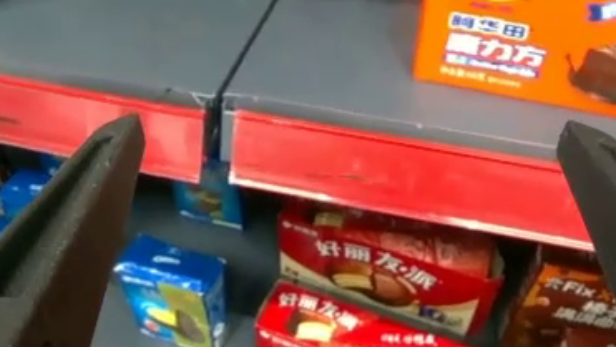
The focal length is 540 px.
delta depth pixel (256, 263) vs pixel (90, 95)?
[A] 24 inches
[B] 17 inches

B

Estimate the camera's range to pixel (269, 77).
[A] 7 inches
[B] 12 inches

B

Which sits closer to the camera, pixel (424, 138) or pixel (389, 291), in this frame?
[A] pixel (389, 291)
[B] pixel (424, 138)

B

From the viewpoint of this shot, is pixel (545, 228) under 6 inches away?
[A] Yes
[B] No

B

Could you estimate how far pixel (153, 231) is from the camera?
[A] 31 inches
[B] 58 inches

A

